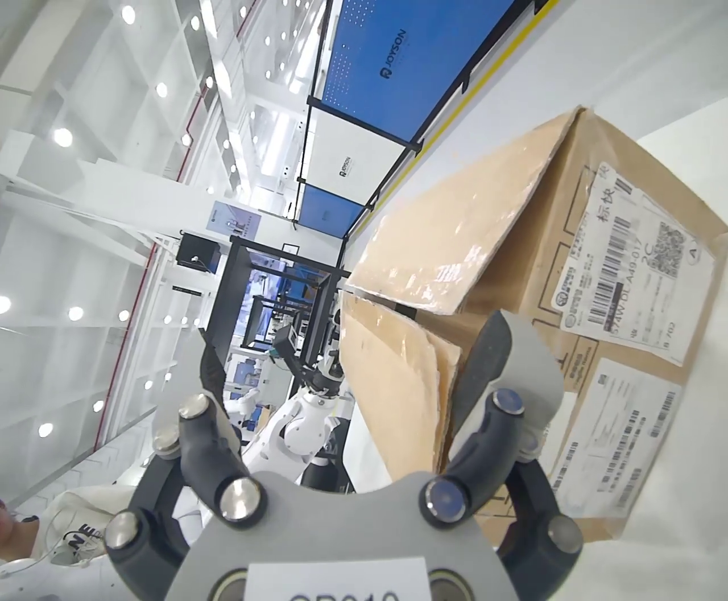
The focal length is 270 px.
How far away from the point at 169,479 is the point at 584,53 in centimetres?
176.8

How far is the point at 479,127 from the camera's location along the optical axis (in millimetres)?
1673

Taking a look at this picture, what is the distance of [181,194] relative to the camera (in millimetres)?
3147

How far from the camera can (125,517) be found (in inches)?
2.49

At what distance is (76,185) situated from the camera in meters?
2.91

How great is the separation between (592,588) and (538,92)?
5.848 ft

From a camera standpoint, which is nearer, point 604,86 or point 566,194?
point 566,194

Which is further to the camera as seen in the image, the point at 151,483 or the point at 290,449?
the point at 290,449

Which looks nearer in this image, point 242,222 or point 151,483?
point 151,483

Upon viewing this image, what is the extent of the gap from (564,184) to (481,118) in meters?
2.04

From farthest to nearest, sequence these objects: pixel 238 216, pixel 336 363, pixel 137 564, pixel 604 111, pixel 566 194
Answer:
pixel 238 216, pixel 604 111, pixel 336 363, pixel 566 194, pixel 137 564

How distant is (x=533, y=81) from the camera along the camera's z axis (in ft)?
4.19

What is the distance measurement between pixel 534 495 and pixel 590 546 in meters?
0.23

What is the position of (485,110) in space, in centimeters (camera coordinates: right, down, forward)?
(83.9, -122.0, 164.2)

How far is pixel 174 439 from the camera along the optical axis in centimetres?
7.7

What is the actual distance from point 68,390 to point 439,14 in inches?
232.77

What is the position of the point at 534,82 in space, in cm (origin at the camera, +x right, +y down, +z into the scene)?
(92.1, -112.8, 127.4)

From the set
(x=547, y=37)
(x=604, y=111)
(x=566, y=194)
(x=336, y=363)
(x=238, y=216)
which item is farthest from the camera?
(x=238, y=216)

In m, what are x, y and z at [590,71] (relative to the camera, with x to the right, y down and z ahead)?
(0.949, -0.931, 0.961)

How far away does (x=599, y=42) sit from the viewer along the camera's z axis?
0.93 metres

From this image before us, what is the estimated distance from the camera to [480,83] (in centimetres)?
177.4

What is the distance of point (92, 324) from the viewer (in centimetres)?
394.6

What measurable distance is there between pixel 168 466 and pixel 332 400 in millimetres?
420
